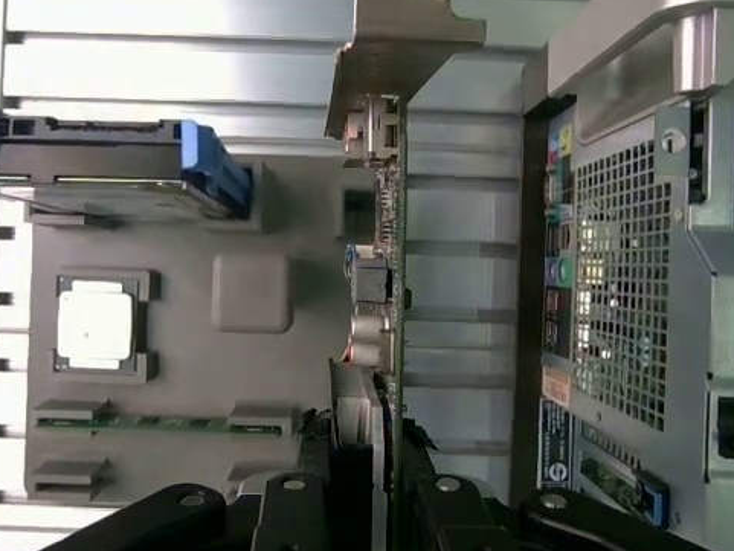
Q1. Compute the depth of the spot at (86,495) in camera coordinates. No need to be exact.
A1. 325mm

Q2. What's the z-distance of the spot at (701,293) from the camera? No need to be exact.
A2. 207mm

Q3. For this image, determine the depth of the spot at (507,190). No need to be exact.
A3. 367mm

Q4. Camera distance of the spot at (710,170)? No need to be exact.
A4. 217mm

